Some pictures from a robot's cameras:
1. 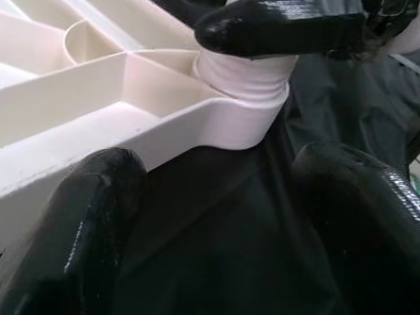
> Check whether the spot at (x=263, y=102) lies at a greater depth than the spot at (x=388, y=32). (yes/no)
yes
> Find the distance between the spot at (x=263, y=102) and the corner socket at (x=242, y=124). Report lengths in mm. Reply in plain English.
Between the spot at (x=263, y=102) and the corner socket at (x=242, y=124), the distance is 17 mm.
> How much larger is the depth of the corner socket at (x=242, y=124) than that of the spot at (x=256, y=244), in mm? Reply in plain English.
Depth-wise, the corner socket at (x=242, y=124) exceeds the spot at (x=256, y=244) by 28 mm.
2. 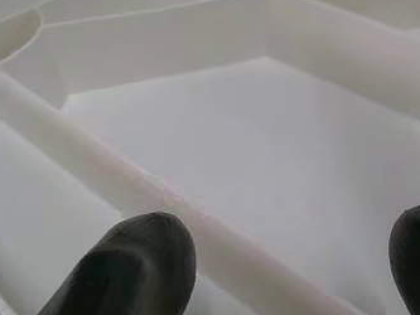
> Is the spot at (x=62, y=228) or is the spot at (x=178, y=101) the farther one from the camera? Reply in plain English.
Of the spot at (x=62, y=228) and the spot at (x=178, y=101), the one sitting further away is the spot at (x=178, y=101).
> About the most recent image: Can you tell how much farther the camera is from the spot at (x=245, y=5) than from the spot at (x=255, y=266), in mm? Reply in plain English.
From the viewpoint, the spot at (x=245, y=5) is farther than the spot at (x=255, y=266) by approximately 77 mm.
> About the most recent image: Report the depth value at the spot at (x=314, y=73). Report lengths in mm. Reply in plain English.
In camera coordinates, the spot at (x=314, y=73) has a depth of 206 mm.
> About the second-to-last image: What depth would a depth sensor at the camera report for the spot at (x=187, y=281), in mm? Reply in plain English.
The camera sees the spot at (x=187, y=281) at a depth of 154 mm.
